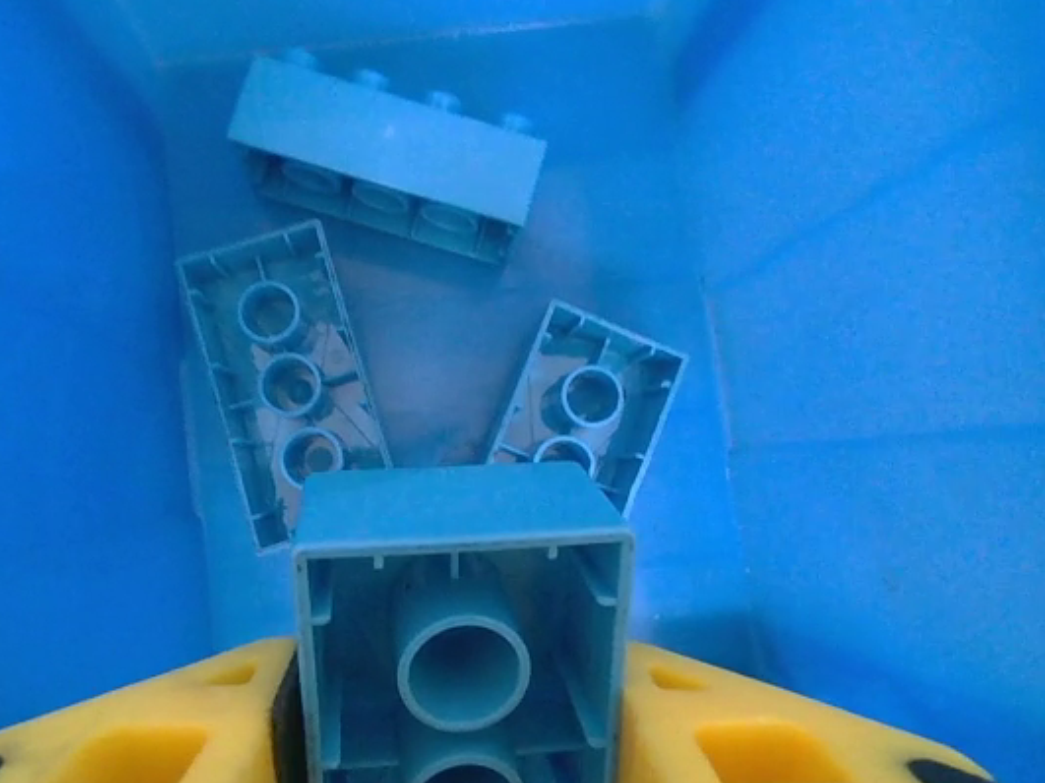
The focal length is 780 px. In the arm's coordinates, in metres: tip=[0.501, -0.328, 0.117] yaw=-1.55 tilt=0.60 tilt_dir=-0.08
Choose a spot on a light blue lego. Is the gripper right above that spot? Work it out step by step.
Light blue lego: pixel (461, 658)
Going straight down, the gripper lands at: (451, 683)
Gap right in the image ≈ 0.000 m
Gap up in the image ≈ 0.006 m
Image right, in the arm's axes = (cos(yaw), sin(yaw)) = (cos(-1.55), sin(-1.55)) = (0.021, -1.000)
Image up, in the arm's axes = (-sin(yaw), cos(yaw)) = (1.000, 0.021)
Move = gap right * image right + gap up * image up = 0.000 * (0.021, -1.000) + 0.006 * (1.000, 0.021) = (0.006, 0.000) m
Target = tip + move = (0.501, -0.328) + (0.006, 0.000) = (0.507, -0.328) m
Distance to move = sqrt(0.006^2 + 0.000^2) = 0.006 m
Lined up (within 0.02 m)? 0.006 < 0.02, so yes
